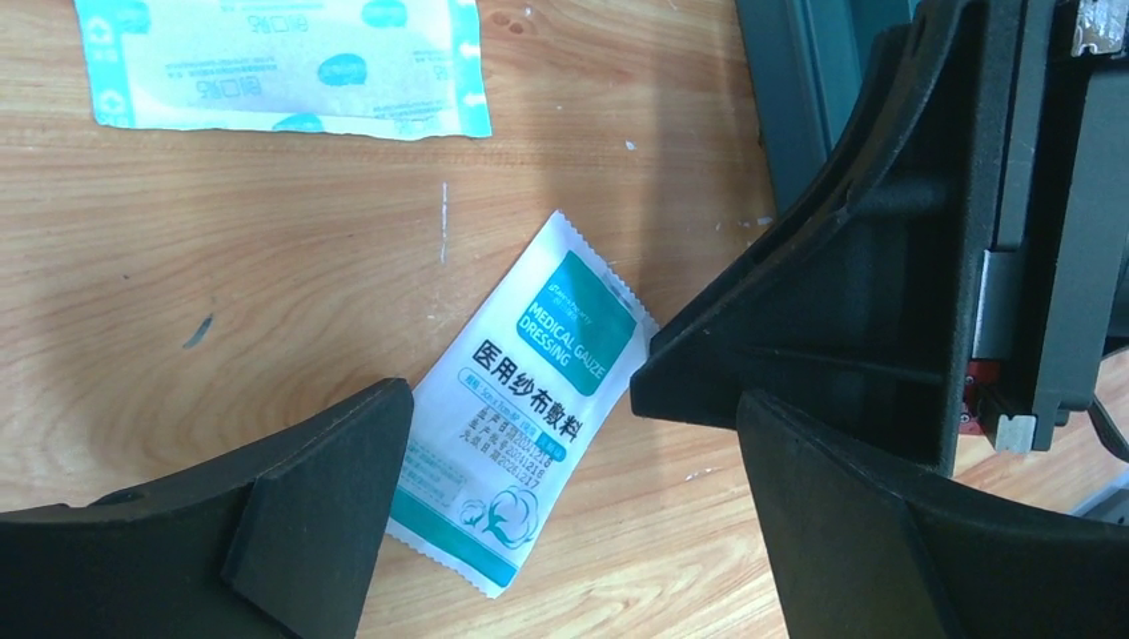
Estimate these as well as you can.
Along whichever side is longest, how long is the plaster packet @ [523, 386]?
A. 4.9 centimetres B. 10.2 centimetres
B.
